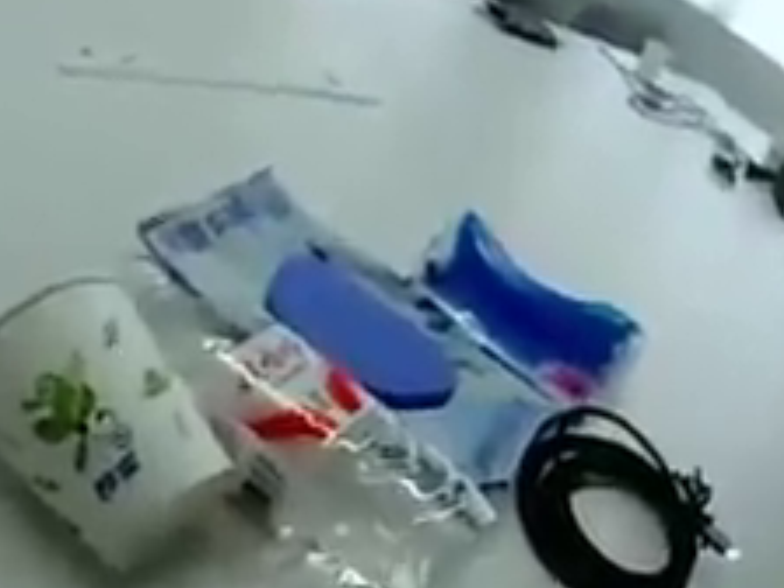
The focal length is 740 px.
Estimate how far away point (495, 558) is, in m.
0.30
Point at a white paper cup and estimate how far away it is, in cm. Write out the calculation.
Position in the image: (68, 386)
Opposite edges: (25, 478), (163, 358)
Span in pixels = sqrt((163 - 25)**2 + (478 - 358)**2) = 183 px
Physical span ~ 5.9 cm
Depth = focal length * physical span / span in pixels = 740 * 5.9 / 183 = 23.9 cm
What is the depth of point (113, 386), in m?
0.22
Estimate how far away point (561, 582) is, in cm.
29.9
